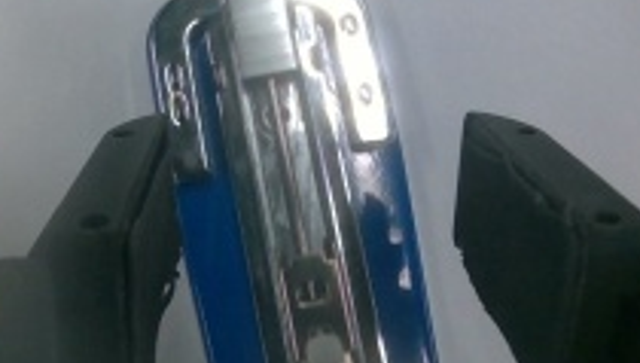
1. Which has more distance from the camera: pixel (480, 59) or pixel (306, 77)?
pixel (480, 59)
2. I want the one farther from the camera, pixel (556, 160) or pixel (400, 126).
pixel (400, 126)
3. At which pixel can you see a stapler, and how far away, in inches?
(300, 263), 5.5 in
